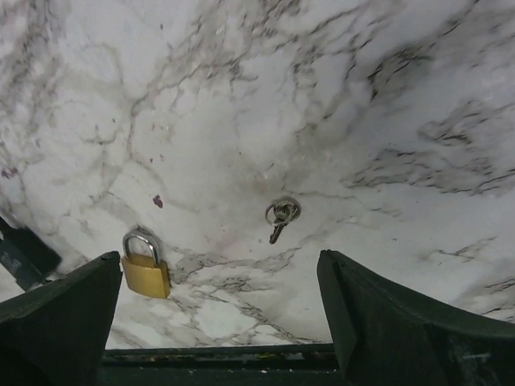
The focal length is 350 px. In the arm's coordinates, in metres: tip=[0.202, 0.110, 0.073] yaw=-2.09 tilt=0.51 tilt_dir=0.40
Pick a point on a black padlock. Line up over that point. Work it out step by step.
Black padlock: at (23, 253)
Going straight down, the gripper lands at: (269, 195)
Offset right in the picture ≈ -0.214 m
Offset up in the picture ≈ -0.089 m
Picture right, in the arm's axes = (cos(yaw), sin(yaw)) = (cos(-2.09), sin(-2.09)) = (-0.496, -0.868)
Picture up, in the arm's axes = (-sin(yaw), cos(yaw)) = (0.868, -0.496)
Move = offset right × picture right + offset up × picture up = -0.214 × (-0.496, -0.868) + (-0.089) × (0.868, -0.496) = (0.029, 0.230) m
Target = tip + move = (0.202, 0.110) + (0.029, 0.230) = (0.231, 0.340) m
Distance to move = √(0.029² + 0.230²) = 0.232 m
Lined up to begin with (within 0.02 m)? 0.232 ≥ 0.02, so no
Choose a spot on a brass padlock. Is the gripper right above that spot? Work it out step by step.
Brass padlock: at (147, 276)
Going straight down, the gripper lands at: (269, 195)
Offset right in the picture ≈ -0.090 m
Offset up in the picture ≈ -0.082 m
Picture right, in the arm's axes = (cos(yaw), sin(yaw)) = (cos(-2.09), sin(-2.09)) = (-0.496, -0.868)
Picture up, in the arm's axes = (-sin(yaw), cos(yaw)) = (0.868, -0.496)
Move = offset right × picture right + offset up × picture up = -0.090 × (-0.496, -0.868) + (-0.082) × (0.868, -0.496) = (-0.027, 0.119) m
Target = tip + move = (0.202, 0.110) + (-0.027, 0.119) = (0.175, 0.229) m
Distance to move = √((-0.027)² + 0.119²) = 0.122 m
Lined up (within 0.02 m)? 0.122 ≥ 0.02, so no
